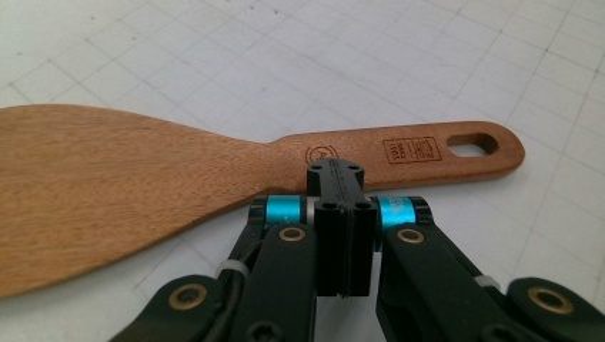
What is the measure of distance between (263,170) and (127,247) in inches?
2.06

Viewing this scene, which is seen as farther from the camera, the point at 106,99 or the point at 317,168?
the point at 106,99

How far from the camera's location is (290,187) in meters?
0.10

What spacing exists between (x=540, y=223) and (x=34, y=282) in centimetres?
17.3

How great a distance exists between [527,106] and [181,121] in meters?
0.15

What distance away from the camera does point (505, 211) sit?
0.11 meters

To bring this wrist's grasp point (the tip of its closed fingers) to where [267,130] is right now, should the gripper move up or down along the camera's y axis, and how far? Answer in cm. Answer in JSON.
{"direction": "up", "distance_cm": 2.5}

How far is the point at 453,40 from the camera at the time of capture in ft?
0.52

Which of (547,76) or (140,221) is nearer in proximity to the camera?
(140,221)

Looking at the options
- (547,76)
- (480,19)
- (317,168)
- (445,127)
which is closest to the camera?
(317,168)

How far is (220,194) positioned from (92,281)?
0.164 feet

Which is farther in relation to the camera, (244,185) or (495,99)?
(495,99)

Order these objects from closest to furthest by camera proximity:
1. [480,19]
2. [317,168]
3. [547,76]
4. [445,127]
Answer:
[317,168]
[445,127]
[547,76]
[480,19]

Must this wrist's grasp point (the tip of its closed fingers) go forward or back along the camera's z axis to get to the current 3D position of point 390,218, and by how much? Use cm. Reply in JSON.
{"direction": "back", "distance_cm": 3.8}

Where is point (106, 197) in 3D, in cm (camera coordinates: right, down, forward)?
(-7.1, 1.0, 11.1)

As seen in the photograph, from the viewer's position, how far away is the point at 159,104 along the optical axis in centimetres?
13.8

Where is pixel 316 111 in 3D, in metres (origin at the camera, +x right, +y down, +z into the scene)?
(0.006, -0.026, 0.136)

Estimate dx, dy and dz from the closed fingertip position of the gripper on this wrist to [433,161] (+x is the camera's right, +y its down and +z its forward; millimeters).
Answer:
(40, -11, 4)

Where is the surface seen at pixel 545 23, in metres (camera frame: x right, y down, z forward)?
(0.132, -0.080, 0.167)

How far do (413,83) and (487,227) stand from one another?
0.07m

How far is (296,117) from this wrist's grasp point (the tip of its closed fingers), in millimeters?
39

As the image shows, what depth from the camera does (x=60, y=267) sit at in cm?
10.0

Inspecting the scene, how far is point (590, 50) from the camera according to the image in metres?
0.16

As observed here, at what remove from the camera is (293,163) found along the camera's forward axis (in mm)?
109

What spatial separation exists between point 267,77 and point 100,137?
75 mm

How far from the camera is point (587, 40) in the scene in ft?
0.53

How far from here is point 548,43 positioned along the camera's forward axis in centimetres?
15.9
